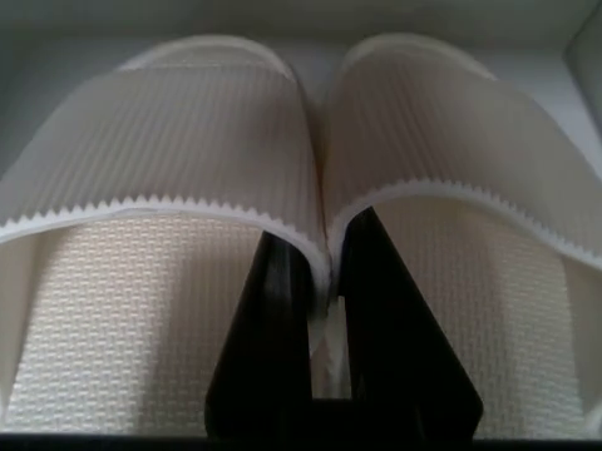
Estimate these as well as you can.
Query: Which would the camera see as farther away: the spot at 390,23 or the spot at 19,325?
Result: The spot at 390,23.
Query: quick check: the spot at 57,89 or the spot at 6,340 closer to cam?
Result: The spot at 6,340.
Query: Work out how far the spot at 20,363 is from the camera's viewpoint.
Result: Approx. 4.3in.
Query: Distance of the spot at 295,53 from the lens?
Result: Approx. 7.8in.
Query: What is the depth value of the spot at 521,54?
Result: Approx. 7.7in.
